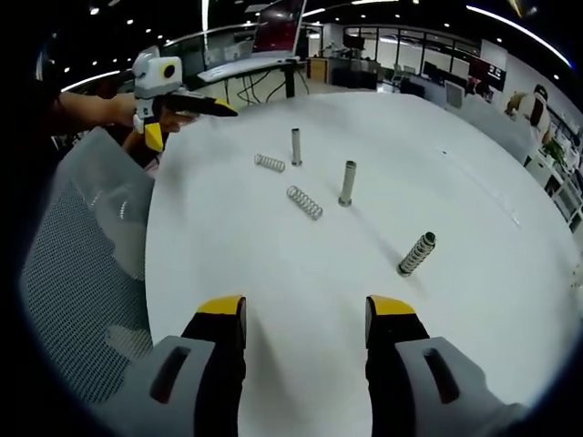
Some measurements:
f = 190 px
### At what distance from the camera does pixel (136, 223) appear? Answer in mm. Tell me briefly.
The z-distance from the camera to pixel (136, 223) is 218 mm.

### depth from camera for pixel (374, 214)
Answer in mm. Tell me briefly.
The z-distance from the camera to pixel (374, 214) is 222 mm.

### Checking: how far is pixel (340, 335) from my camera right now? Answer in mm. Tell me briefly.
From where the picture was taken, pixel (340, 335) is about 134 mm away.

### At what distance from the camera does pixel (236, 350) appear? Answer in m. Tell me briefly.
Measured from the camera, pixel (236, 350) is 0.064 m away.

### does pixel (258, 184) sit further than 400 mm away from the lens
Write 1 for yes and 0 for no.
0

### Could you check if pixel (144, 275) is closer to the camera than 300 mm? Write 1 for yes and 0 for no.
1

